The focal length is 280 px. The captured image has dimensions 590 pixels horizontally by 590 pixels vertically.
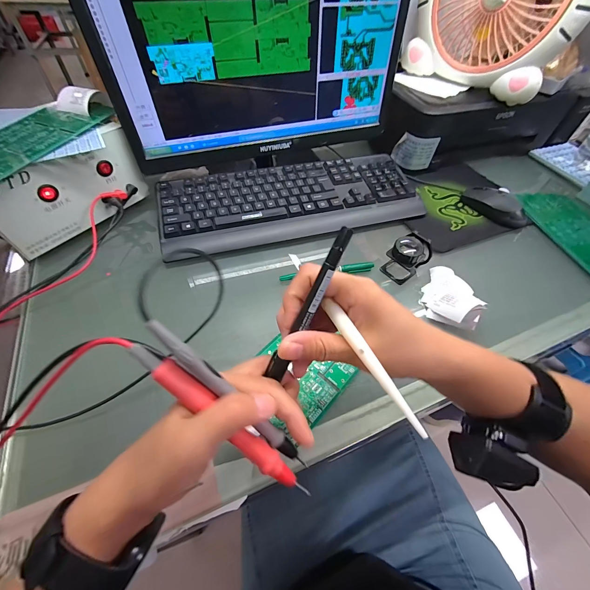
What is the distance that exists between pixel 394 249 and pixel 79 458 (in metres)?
0.435

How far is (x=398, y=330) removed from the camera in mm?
186

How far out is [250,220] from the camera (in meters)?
0.435

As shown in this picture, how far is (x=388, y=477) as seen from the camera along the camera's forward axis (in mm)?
460

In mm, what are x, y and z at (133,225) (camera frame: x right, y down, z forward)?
(-287, -123, 495)

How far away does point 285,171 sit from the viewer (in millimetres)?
495

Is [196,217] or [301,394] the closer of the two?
[301,394]

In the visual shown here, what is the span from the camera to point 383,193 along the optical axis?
487 millimetres

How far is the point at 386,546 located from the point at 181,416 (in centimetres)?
43.2

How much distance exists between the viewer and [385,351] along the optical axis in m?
0.187

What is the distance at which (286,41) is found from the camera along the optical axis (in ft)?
1.286

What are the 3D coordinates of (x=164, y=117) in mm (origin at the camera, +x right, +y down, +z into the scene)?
(-336, -456, 715)

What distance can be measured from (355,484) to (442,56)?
2.559 feet

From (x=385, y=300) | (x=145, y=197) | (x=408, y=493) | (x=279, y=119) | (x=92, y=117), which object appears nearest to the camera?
(x=385, y=300)

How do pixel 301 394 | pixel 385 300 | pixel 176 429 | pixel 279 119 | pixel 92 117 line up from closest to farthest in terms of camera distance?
pixel 176 429, pixel 385 300, pixel 301 394, pixel 92 117, pixel 279 119

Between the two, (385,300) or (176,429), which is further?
(385,300)

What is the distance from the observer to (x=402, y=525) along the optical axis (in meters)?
0.420

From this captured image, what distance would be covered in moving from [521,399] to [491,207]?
16.27 inches

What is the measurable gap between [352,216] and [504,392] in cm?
33.5

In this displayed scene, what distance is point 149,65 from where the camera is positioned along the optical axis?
0.363 meters

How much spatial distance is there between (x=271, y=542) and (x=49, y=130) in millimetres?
647

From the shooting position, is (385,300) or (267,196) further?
(267,196)

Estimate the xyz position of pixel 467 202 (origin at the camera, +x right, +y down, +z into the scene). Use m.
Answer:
(0.323, -0.173, 0.520)
